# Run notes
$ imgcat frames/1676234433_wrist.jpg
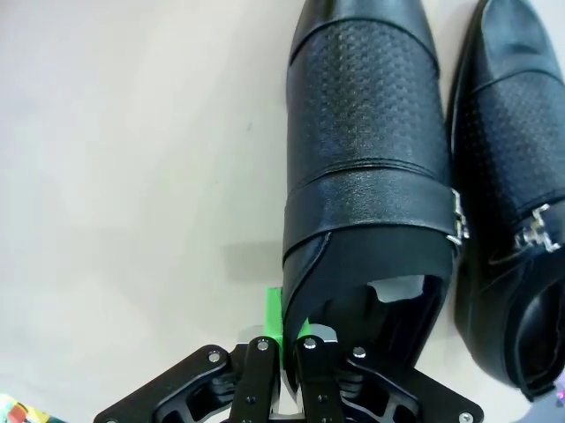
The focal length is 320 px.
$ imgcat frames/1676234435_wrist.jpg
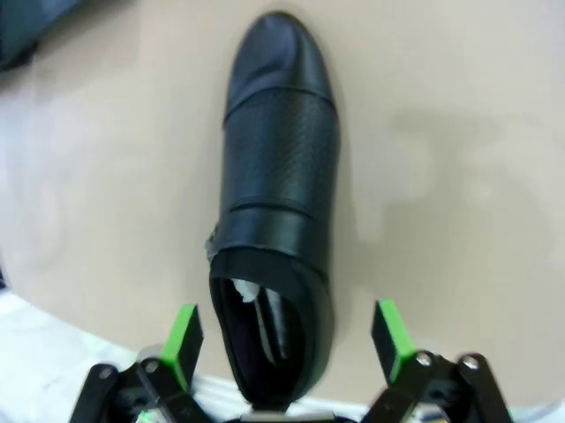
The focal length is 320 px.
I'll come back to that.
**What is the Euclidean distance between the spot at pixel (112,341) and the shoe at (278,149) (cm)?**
37.4

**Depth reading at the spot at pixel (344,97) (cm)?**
22.3

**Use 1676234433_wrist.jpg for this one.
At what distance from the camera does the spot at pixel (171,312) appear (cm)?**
22.6

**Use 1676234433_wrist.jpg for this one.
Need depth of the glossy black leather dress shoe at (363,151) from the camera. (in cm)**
10.9

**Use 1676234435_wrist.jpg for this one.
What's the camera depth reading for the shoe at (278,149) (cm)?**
18.7

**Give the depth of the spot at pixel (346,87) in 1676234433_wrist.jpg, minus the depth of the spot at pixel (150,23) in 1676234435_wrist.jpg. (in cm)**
-14.4

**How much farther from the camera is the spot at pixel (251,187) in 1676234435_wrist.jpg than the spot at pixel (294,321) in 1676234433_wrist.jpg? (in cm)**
7.6

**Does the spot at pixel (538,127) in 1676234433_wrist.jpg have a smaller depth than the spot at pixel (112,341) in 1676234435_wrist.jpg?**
Yes

